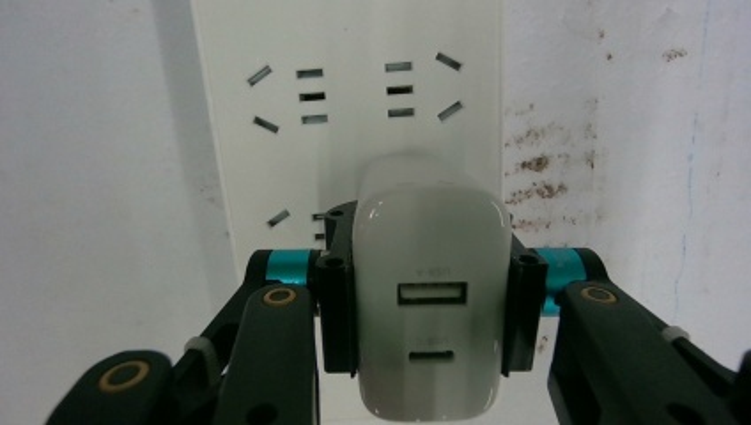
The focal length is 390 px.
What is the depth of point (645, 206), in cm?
14.9
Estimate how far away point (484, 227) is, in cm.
7.4
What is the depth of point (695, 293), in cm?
15.8
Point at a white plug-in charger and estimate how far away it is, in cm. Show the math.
Location: (431, 238)
Endpoints: (356, 286), (505, 286)
Apparent span = 505 - 356 = 149 px
Physical span ≈ 3.0 cm
Depth = focal length * physical span / apparent span = 390 * 3.0 / 149 = 7.9 cm
